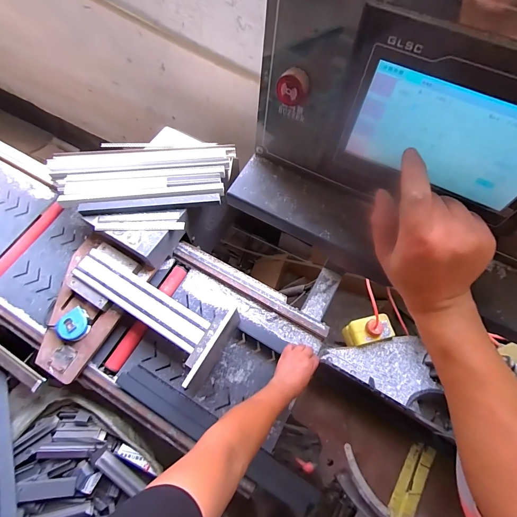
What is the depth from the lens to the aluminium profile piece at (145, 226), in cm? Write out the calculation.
Edges: (95, 225), (184, 225)
Physical span across the line of sight ≈ 22.8 cm
Span in pixels = 184 - 95 = 89 px
Focal length ≈ 310 px
Depth = focal length × physical span / span in pixels = 310 × 22.8 / 89 = 79.4 cm
